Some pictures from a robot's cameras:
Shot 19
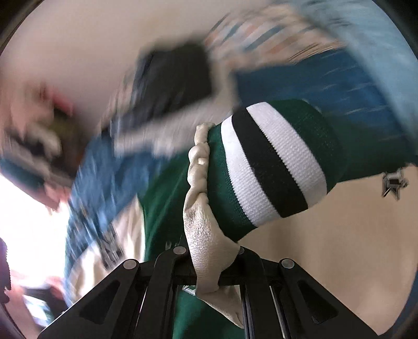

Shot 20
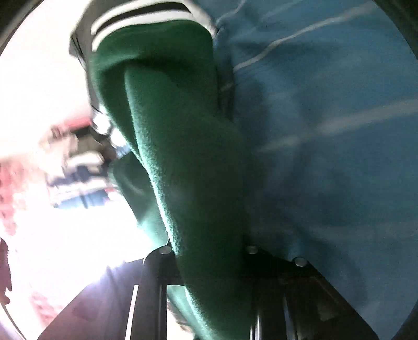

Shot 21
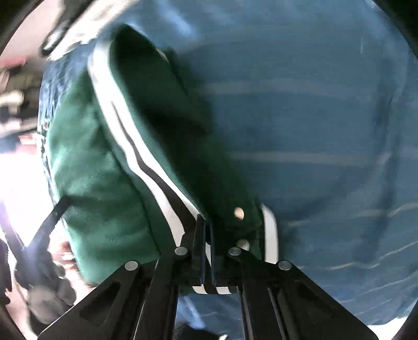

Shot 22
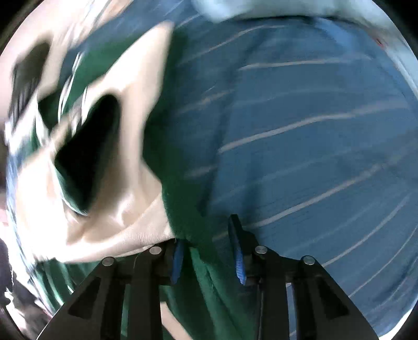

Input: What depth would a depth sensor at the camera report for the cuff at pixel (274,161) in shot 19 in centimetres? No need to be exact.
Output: It's about 6 cm away.
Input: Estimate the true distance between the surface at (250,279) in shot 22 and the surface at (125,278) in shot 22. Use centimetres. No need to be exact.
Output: Looks like 6 cm.
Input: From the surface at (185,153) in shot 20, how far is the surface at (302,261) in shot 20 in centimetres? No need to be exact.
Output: 8 cm or so.
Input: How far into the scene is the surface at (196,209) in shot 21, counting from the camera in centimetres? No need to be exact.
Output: I'd say 10 cm.
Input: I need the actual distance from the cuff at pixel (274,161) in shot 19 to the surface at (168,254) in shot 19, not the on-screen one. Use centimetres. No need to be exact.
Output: Roughly 7 cm in a straight line.
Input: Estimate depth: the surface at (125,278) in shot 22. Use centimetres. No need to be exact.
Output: Maybe 6 cm.
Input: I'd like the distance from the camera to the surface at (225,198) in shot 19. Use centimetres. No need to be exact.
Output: Approximately 7 cm.
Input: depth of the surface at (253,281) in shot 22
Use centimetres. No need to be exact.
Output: 6 cm.
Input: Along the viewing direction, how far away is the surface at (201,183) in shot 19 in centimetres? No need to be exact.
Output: It's roughly 8 cm from the lens.
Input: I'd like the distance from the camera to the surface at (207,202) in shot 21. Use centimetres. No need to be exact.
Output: 10 cm.
